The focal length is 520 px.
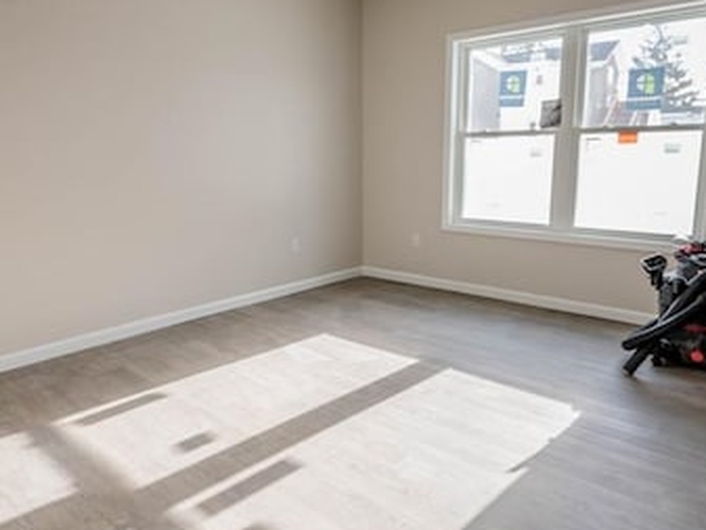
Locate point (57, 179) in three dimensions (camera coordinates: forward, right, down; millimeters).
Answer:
(3024, -1779, -525)

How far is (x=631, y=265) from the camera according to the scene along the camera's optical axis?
380 cm

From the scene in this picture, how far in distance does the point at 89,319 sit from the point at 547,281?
339cm

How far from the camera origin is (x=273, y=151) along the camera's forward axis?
4.33 metres

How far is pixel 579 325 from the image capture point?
150 inches

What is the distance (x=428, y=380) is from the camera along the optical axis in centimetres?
290

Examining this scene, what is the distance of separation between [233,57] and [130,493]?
3118mm

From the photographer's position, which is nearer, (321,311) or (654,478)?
(654,478)

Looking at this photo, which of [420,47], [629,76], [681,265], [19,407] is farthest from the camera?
[420,47]

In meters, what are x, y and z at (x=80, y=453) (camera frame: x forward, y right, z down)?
(2.17, -1.14, 0.78)

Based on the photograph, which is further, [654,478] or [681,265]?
[681,265]

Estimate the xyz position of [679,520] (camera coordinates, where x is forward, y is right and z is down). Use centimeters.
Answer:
(185, 110, 85)

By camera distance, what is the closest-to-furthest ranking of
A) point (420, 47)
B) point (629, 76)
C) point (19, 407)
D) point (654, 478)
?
point (654, 478)
point (19, 407)
point (629, 76)
point (420, 47)

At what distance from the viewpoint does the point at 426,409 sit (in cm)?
258

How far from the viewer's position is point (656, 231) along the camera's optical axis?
3739 millimetres

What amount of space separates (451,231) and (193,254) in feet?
7.41

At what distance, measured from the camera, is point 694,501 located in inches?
76.6

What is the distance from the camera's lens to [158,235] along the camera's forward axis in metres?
3.61

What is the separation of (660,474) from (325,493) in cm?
130

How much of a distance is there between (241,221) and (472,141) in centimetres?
213

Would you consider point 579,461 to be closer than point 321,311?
Yes

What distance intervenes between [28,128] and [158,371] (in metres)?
1.58

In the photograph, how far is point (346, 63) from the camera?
4.86 m
